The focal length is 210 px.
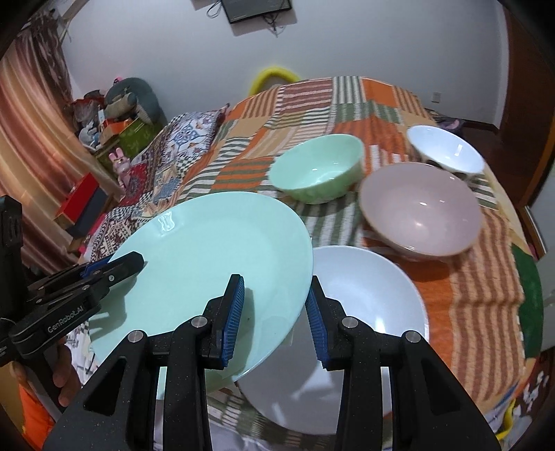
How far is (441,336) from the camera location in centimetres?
14.3

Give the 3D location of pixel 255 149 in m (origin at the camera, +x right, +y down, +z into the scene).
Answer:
(-0.039, -0.198, 0.493)

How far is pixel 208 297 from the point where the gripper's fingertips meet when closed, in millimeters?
45

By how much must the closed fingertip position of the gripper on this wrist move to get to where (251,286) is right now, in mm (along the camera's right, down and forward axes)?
(-14, -2, 1)

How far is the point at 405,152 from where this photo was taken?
1.011 feet

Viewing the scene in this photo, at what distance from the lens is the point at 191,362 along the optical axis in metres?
0.056

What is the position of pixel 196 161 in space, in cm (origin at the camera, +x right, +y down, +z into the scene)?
(-24.9, -22.9, 65.3)

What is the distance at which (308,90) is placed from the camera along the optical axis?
2.032 feet

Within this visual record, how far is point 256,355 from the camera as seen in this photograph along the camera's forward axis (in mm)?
87

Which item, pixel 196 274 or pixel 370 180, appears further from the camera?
pixel 370 180

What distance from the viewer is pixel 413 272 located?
0.641 feet

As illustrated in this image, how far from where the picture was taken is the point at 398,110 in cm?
46.2

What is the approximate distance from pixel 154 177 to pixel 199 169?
296mm

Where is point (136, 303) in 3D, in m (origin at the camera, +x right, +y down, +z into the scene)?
(-0.106, 0.057, 0.138)

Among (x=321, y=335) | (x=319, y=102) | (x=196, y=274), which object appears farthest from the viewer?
(x=319, y=102)

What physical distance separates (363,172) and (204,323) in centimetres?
29.8

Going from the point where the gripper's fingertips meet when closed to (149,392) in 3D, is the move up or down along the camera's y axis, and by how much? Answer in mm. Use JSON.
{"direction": "down", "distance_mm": 20}

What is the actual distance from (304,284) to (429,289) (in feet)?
0.547

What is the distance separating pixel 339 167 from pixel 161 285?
29.6 cm

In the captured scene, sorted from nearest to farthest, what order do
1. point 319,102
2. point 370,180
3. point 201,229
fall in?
point 201,229
point 370,180
point 319,102

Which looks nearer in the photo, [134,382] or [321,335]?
[134,382]

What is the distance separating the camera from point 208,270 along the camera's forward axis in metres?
0.148

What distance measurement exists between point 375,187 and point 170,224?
0.779 feet

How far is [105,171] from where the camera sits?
4.140ft

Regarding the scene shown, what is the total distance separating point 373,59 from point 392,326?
5.257 feet

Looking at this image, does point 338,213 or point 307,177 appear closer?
point 338,213

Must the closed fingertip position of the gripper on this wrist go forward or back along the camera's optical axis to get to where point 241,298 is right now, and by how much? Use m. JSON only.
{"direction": "back", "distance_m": 0.019}
